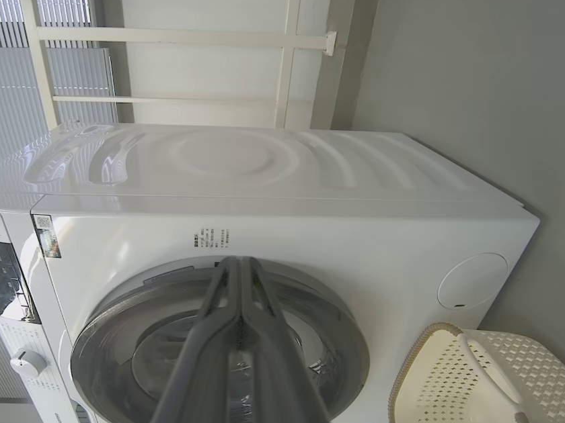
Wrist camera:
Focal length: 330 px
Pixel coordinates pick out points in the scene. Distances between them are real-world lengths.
What's the straight distance from the spot at pixel [15, 96] over to the spot at pixel [155, 193]? Answer in a sentence. From the spot at pixel [15, 96] to the spot at pixel [155, 193] it is 40.3 inches.
Determine whether the spot at pixel [403, 307] is located at a distance greater than 31 inches from the camera. Return a boolean. false
Could you tell me how far apart the spot at pixel [5, 109] and the spot at pixel [358, 117] really are? Answer in a sentence. Between the spot at pixel [5, 109] and the spot at pixel [358, 117], the distance is 47.6 inches.
Is distance camera to the spot at pixel [15, 96] smaller than 19 inches? Return a boolean. false
Depth to the spot at pixel [358, 117], please. Answer in a sentence. From where the picture was taken, the spot at pixel [358, 117] is about 42.0 inches away.
